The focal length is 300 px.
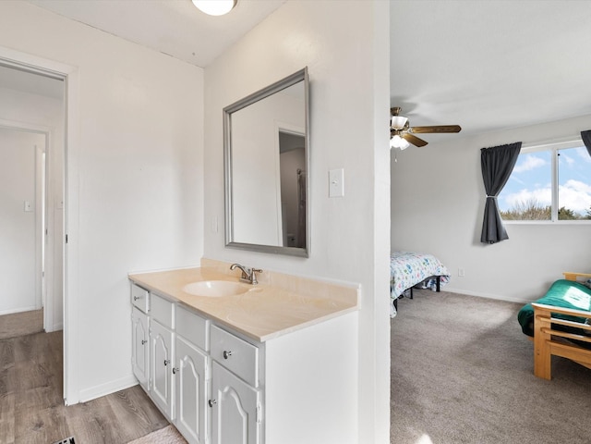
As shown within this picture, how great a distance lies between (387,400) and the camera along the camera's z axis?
53.4 inches

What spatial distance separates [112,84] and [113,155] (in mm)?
476

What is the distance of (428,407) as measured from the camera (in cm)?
186

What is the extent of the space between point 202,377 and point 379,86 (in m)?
1.48

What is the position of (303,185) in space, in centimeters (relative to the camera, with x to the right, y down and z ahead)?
(4, -19, 158)

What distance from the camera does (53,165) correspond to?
3.19 metres

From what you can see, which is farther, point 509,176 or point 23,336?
point 509,176

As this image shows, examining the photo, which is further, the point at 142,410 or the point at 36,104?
the point at 36,104

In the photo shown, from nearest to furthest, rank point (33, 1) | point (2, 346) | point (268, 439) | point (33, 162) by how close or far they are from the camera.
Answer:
point (268, 439), point (33, 1), point (2, 346), point (33, 162)

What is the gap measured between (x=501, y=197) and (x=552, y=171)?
642 mm

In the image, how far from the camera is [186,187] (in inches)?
93.0

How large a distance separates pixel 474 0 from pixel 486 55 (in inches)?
29.3

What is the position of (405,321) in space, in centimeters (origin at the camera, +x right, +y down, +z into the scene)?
(125, 112, 341)

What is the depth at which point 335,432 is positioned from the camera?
4.06 ft

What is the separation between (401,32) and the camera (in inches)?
81.4

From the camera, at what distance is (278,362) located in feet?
3.42

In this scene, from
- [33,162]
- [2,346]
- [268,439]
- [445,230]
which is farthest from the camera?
[445,230]

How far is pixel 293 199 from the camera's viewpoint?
1651mm

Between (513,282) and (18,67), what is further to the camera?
(513,282)

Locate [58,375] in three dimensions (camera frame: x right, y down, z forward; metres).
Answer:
(-1.75, 1.13, 2.23)

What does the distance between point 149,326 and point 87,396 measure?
2.15ft

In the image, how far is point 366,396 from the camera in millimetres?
1312

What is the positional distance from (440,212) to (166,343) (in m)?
4.64
